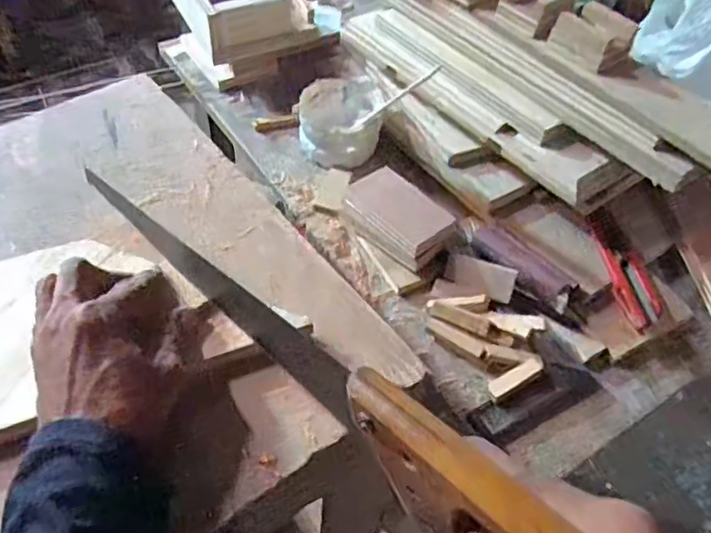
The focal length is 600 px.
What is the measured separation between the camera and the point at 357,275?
55.2 cm

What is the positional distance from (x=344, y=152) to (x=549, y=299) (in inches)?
9.82

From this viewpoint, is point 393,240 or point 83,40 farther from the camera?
point 83,40

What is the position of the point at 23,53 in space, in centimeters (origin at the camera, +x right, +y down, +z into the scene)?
(-117.5, -75.2, 205.8)

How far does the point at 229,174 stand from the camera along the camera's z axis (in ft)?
1.692

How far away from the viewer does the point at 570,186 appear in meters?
0.522

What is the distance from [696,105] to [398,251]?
26.8cm

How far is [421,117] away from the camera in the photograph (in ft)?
2.075

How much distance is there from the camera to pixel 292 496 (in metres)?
1.154

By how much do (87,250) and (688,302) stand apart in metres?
0.539

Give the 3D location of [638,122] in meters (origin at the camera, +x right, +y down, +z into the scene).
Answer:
(0.228, -0.116, 0.492)

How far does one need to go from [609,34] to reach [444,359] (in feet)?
0.998

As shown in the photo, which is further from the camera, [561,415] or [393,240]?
[393,240]

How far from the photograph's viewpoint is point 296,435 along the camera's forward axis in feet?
1.226

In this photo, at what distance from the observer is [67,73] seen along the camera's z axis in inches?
84.51

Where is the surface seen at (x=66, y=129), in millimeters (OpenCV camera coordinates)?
(-272, -129, 549)

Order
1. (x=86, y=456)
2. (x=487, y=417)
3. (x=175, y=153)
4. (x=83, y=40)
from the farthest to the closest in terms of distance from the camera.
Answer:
(x=83, y=40)
(x=175, y=153)
(x=487, y=417)
(x=86, y=456)

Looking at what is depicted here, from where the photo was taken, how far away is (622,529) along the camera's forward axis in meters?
0.236

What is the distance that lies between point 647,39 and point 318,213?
169.9 centimetres

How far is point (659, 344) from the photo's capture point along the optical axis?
527 mm

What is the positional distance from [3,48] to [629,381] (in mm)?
2264

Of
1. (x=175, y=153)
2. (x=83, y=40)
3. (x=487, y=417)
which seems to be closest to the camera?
(x=487, y=417)

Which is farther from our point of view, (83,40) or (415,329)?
(83,40)
